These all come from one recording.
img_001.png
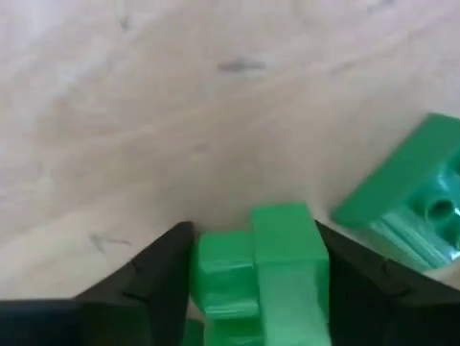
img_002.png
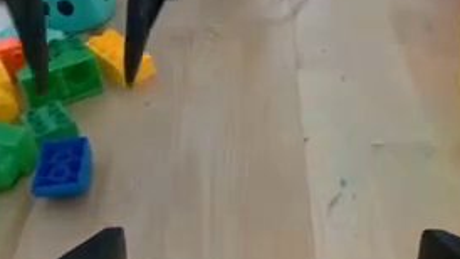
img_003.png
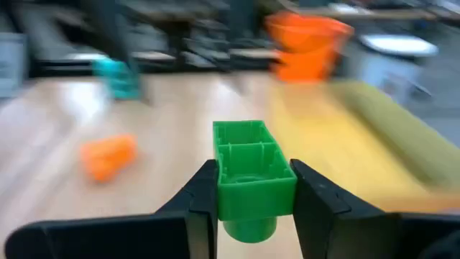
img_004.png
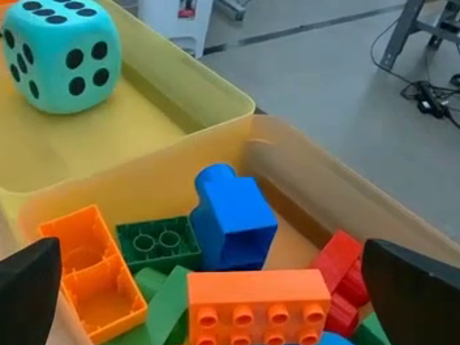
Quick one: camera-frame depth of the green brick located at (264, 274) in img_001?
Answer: Roughly 7.5 centimeters
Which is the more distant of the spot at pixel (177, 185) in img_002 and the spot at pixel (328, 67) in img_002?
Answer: The spot at pixel (328, 67) in img_002
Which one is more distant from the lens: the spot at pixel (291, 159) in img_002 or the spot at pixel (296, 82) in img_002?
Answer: The spot at pixel (296, 82) in img_002
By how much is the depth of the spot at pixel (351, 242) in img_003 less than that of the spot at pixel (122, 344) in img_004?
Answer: 13.6 centimeters
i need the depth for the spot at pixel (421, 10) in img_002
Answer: Roughly 52.3 centimeters
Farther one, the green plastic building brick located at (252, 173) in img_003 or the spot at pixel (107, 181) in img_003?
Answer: The spot at pixel (107, 181) in img_003
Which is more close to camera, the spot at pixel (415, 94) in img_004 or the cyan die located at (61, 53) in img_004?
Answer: The cyan die located at (61, 53) in img_004
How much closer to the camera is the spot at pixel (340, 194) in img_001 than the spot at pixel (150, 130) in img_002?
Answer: 30.7 centimeters
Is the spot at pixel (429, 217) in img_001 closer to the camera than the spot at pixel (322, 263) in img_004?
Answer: Yes
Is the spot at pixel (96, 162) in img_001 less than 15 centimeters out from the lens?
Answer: Yes
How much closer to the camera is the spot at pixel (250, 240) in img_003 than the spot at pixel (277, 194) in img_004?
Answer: 21.7 centimeters
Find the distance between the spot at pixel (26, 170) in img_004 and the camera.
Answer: Roughly 31.1 centimeters
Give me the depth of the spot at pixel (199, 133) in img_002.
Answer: Roughly 40.7 centimeters
